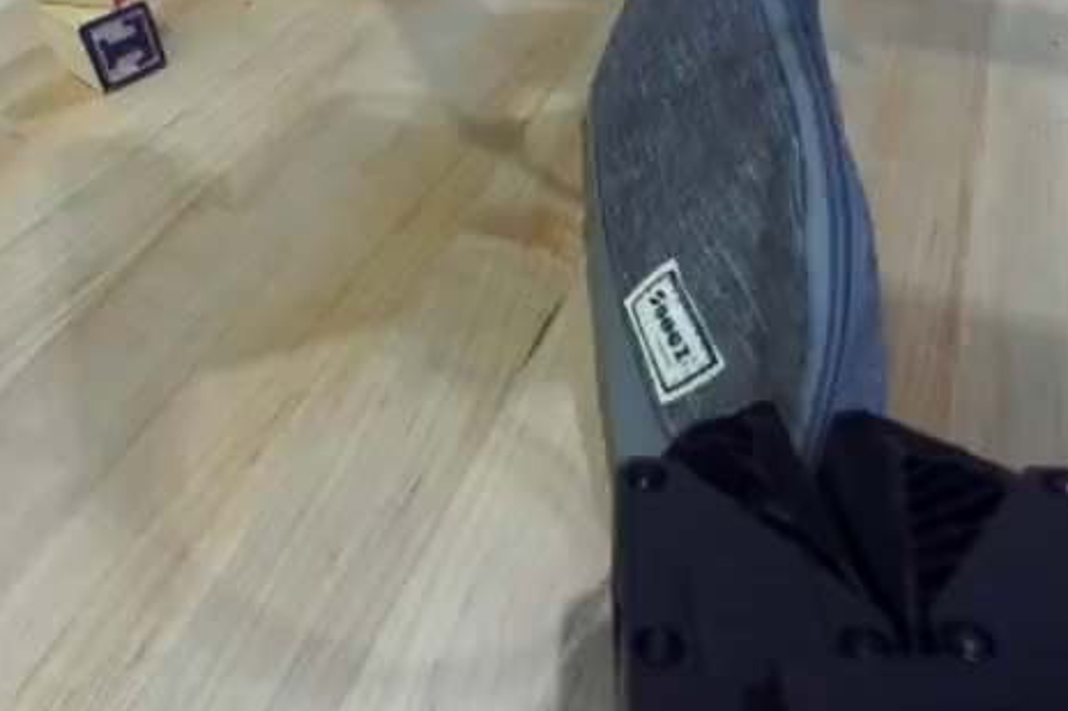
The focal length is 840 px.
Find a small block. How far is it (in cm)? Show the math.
Position in the image: (123, 35)
Edges: (89, 60), (158, 33)
Size in the image = sqrt((158 - 89)^2 + (60 - 33)^2) = 74 px
Actual size ≈ 2.8 cm
Distance = focal length * actual size / size in the image = 840 * 2.8 / 74 = 31.8 cm
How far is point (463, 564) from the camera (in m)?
0.229
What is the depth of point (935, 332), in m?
0.300
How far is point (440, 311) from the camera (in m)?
0.282
